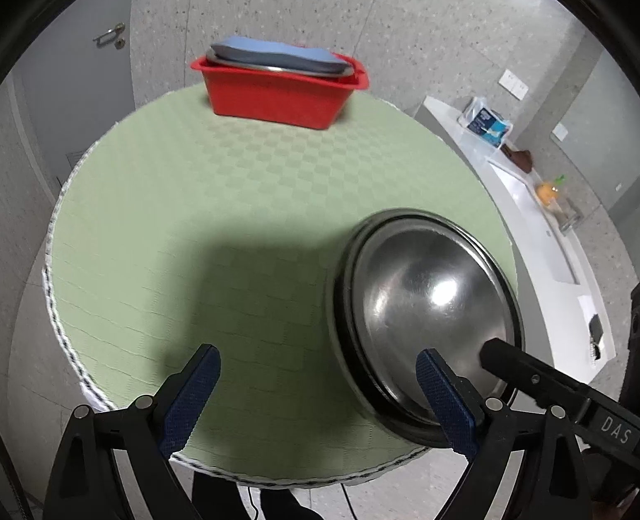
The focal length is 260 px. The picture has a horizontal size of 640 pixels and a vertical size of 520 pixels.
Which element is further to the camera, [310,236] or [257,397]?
[310,236]

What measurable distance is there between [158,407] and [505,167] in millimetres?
1161

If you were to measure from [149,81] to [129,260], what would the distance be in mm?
813

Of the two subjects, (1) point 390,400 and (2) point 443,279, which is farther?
(2) point 443,279

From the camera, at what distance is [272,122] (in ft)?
1.171

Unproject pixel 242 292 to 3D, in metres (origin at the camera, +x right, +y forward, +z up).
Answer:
(-0.074, 0.239, -0.031)

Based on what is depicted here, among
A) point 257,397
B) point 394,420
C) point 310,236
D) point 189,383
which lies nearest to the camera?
point 189,383

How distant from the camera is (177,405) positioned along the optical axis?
6.2 centimetres

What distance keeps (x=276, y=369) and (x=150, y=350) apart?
0.118m

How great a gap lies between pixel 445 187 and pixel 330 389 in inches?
14.38

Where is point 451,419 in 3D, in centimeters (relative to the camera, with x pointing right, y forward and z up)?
(4.6, 6.9, -5.4)

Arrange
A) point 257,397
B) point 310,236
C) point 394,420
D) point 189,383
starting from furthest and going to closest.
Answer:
1. point 310,236
2. point 257,397
3. point 394,420
4. point 189,383

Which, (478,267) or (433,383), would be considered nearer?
(433,383)

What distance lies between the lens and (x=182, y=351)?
0.195m

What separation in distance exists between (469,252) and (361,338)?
15.9 cm

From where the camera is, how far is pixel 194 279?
23.1 cm

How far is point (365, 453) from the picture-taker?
0.614 ft

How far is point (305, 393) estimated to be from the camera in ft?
0.681

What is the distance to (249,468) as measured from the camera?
16.0 cm

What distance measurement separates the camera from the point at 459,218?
36.9cm

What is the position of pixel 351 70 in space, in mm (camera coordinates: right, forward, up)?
(47, 299, 273)

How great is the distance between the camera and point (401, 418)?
136 millimetres

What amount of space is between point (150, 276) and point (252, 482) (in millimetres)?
214
